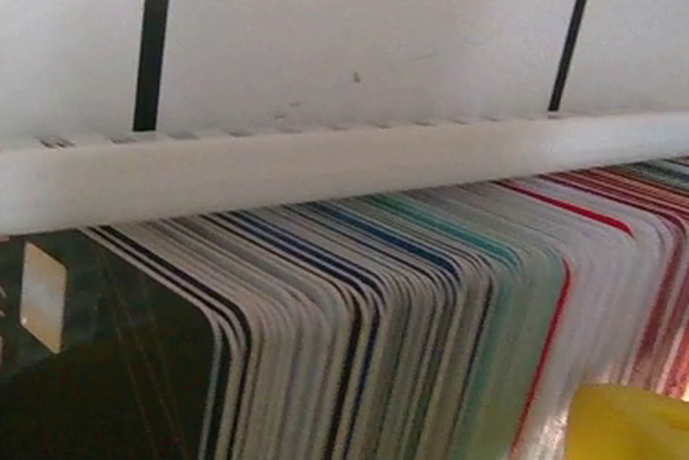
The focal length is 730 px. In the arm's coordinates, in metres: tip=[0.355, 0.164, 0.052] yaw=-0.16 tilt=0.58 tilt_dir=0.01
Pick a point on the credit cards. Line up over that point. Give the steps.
Credit cards: pixel (438, 336)
Going straight down, the gripper lands at: (270, 427)
Offset right in the picture: about 0.010 m
Offset up in the picture: about 0.021 m
Picture right, in the arm's axes = (cos(yaw), sin(yaw)) = (cos(-0.16), sin(-0.16)) = (0.987, -0.159)
Picture up, in the arm's axes = (-sin(yaw), cos(yaw)) = (0.159, 0.987)
Move = offset right * picture right + offset up * picture up = 0.010 * (0.987, -0.159) + 0.021 * (0.159, 0.987) = (0.013, 0.019) m
Goal = tip + move = (0.355, 0.164) + (0.013, 0.019) = (0.368, 0.183) m
Distance to move = sqrt(0.013^2 + 0.019^2) = 0.023 m
Already lined up (within 0.02 m)? 0.023 >= 0.02, so no
